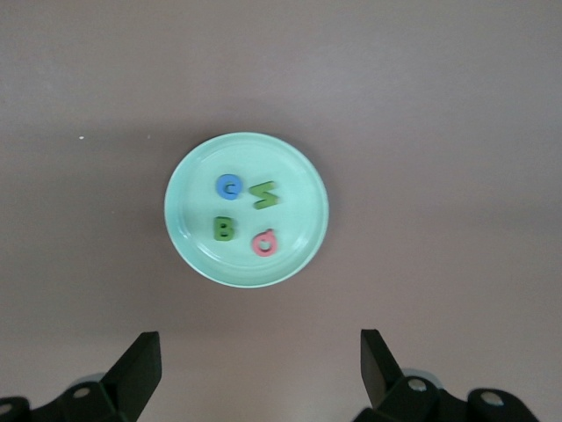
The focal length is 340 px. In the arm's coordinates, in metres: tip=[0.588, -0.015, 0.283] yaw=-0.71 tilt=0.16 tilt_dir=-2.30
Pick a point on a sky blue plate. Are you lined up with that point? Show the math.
Sky blue plate: at (242, 237)
Going straight down, the gripper lands at: (272, 200)
Error right in the image ≈ -0.040 m
Error up in the image ≈ -0.050 m
Image right, in the arm's axes = (cos(yaw), sin(yaw)) = (cos(-0.71), sin(-0.71)) = (0.758, -0.652)
Image up, in the arm's axes = (-sin(yaw), cos(yaw)) = (0.652, 0.758)
Move = error right × image right + error up × image up = -0.040 × (0.758, -0.652) + (-0.050) × (0.652, 0.758) = (-0.063, -0.012) m
Goal = tip + move = (0.588, -0.015) + (-0.063, -0.012) = (0.525, -0.027) m
Length of the move = √((-0.063)² + (-0.012)²) = 0.064 m
Lined up (within 0.02 m)? 0.064 ≥ 0.02, so no
